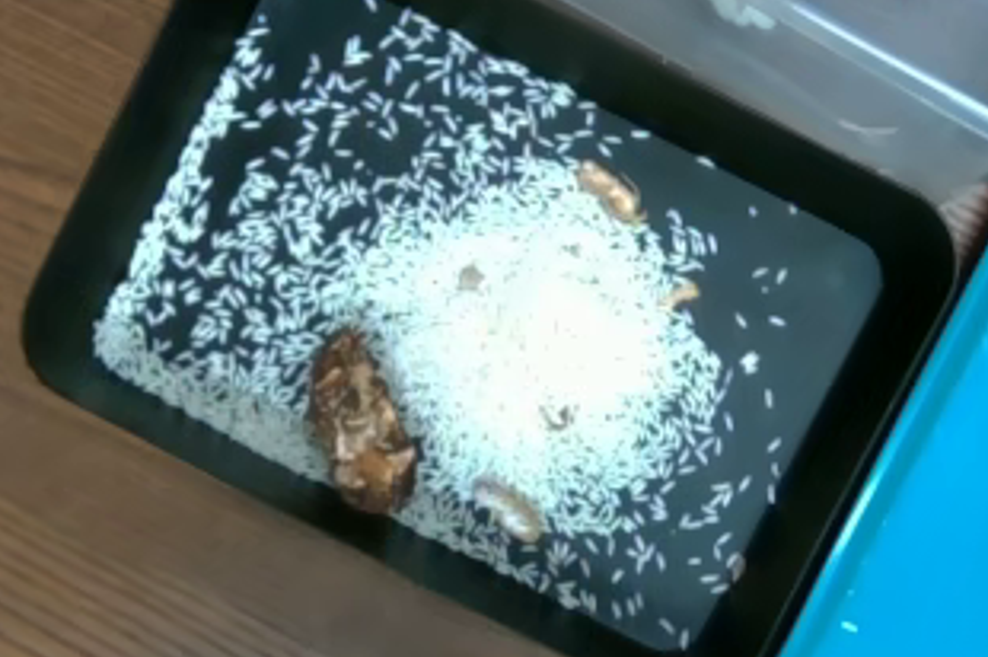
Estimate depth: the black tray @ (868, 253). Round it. 37 centimetres
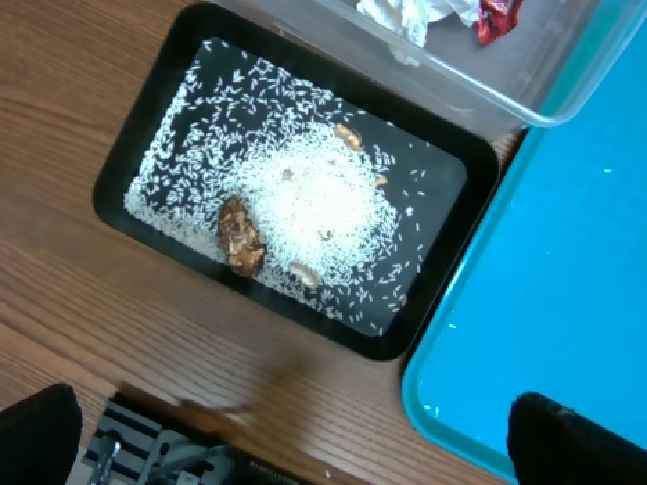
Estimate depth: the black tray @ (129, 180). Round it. 38 centimetres
